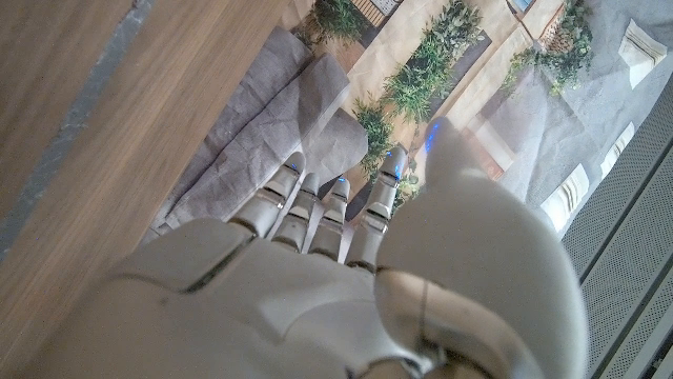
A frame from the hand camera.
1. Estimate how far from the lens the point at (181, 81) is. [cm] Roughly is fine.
28cm.
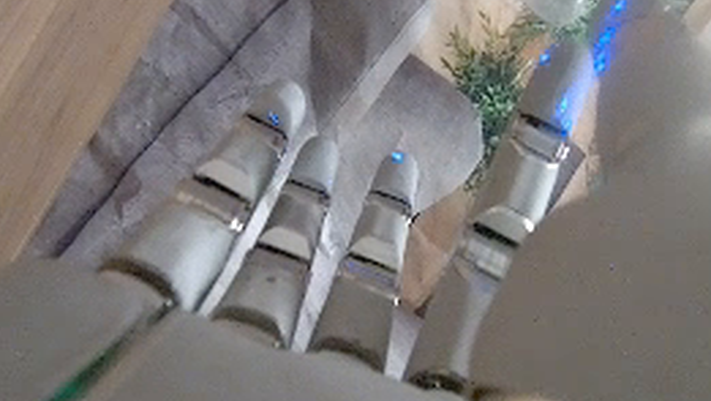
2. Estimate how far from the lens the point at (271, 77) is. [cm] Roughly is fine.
51cm.
